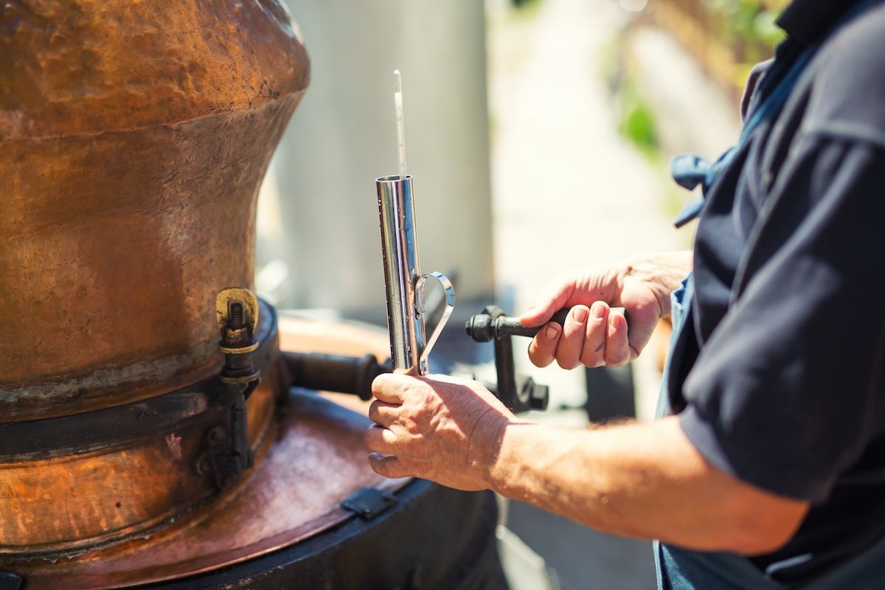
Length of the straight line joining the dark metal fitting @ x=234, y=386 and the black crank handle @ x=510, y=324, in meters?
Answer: About 0.23 m.
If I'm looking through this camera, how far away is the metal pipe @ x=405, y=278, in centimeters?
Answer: About 99 cm.
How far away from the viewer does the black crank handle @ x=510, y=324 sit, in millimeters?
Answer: About 1066 mm.
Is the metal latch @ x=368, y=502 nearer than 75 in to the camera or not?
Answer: Yep.
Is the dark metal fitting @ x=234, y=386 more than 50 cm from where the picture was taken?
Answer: Yep.
